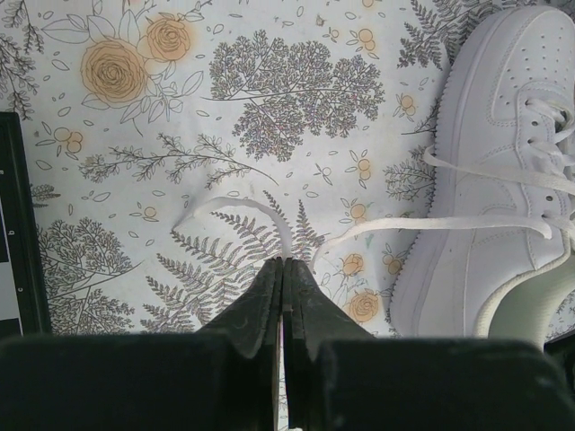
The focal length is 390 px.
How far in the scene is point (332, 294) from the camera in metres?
0.32

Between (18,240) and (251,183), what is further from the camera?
(251,183)

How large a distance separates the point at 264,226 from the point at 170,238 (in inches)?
2.69

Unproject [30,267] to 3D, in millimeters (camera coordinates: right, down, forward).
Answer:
(-156, 31, 235)

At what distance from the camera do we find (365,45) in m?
0.29

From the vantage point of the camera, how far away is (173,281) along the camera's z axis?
11.00 inches

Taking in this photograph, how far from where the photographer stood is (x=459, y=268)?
0.855 feet

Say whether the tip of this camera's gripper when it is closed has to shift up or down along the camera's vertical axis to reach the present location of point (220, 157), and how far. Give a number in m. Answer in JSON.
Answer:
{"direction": "up", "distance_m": 0.061}

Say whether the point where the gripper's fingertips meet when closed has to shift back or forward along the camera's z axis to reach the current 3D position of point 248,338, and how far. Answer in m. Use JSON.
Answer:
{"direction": "back", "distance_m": 0.076}

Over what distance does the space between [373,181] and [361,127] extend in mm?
44

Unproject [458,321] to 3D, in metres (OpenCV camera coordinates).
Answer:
(0.115, 0.072, 0.256)

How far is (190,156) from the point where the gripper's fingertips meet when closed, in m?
0.15

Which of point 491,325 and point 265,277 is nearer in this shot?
point 265,277

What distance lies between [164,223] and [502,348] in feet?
0.86

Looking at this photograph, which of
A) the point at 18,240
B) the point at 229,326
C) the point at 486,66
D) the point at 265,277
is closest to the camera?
the point at 229,326

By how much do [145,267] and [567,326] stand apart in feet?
1.38

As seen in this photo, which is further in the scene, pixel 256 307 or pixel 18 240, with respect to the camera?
pixel 18 240

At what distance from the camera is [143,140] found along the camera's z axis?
0.26 metres

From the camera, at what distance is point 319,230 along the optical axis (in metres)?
0.30

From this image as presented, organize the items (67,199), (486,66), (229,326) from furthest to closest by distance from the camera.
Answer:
(486,66) → (67,199) → (229,326)

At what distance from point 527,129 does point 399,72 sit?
0.10 metres

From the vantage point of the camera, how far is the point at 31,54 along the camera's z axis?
0.24m

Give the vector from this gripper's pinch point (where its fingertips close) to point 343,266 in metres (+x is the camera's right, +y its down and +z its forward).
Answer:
(0.045, 0.021, 0.164)

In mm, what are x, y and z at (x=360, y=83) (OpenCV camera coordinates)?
(56, -100, 293)

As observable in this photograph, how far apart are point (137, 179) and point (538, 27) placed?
0.29 metres

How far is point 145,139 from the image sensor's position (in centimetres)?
26.0

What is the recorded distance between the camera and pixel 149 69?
0.25 meters
